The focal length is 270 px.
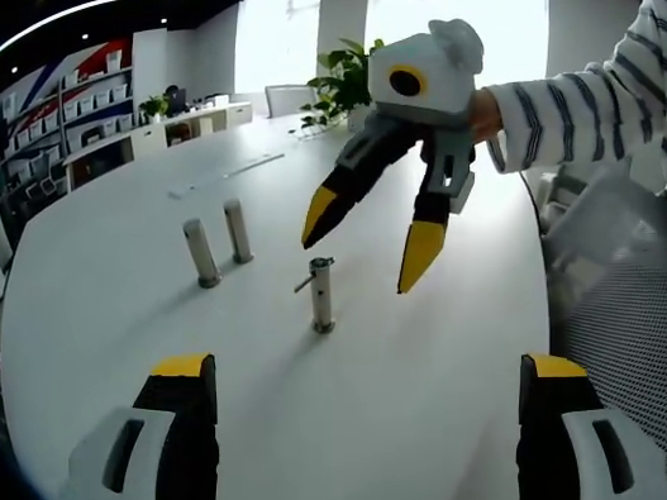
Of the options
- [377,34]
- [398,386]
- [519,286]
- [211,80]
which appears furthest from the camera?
[211,80]

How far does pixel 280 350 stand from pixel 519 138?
0.28m

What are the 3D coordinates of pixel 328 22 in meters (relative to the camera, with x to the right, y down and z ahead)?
(-0.145, -2.518, 2.196)

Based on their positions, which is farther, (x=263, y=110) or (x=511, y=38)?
(x=263, y=110)

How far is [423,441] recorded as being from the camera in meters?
0.13

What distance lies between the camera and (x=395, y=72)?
148 mm

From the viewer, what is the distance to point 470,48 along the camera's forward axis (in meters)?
0.12

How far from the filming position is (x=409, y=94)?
6.23 inches

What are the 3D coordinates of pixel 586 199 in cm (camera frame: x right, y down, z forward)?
(33.7, -6.7, 23.6)

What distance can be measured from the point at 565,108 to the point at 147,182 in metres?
0.76

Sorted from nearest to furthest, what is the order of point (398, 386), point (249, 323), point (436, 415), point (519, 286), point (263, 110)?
point (436, 415) < point (398, 386) < point (249, 323) < point (519, 286) < point (263, 110)

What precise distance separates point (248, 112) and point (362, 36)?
161.7 centimetres

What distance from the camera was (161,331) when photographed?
19.7 centimetres

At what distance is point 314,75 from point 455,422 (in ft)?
11.34

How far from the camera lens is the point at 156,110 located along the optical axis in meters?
2.29

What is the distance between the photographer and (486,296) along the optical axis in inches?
9.08

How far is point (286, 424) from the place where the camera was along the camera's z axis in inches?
5.64

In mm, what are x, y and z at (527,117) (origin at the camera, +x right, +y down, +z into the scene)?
(178, -125, 180)

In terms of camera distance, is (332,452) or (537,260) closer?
(332,452)

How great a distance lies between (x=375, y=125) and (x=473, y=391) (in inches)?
8.64

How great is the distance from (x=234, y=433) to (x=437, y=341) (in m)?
0.17

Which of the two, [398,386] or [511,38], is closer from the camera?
[398,386]

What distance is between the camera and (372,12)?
1.93 meters
